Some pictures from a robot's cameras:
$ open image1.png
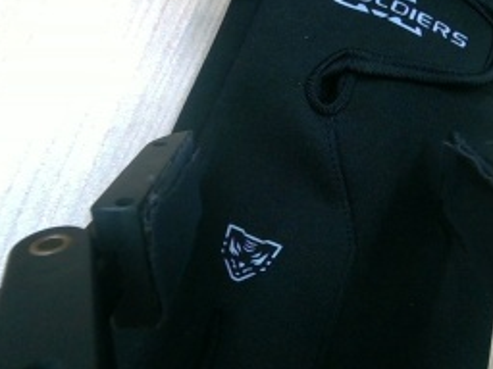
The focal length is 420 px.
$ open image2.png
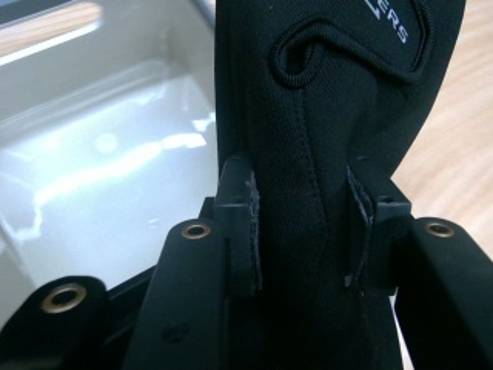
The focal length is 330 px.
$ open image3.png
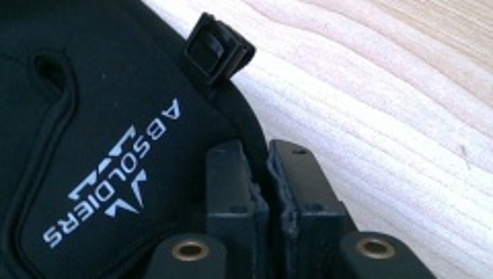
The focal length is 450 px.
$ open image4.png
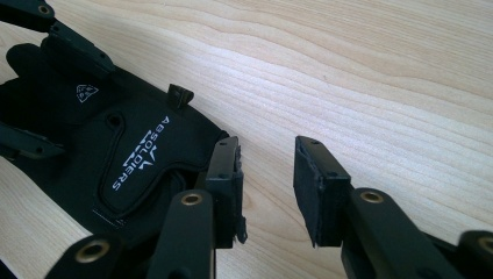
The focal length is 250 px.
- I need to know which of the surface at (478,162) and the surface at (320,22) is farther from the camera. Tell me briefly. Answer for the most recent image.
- Looks like the surface at (320,22).
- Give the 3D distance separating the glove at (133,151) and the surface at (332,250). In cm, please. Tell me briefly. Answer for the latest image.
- approx 13.2 centimeters
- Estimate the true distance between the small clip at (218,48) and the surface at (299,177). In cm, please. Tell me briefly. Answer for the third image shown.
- ~3.8 centimeters
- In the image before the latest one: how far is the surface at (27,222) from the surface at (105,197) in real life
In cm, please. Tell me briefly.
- 2.6 centimeters or so.
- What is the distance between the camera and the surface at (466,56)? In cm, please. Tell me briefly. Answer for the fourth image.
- It's 16.9 centimeters away.
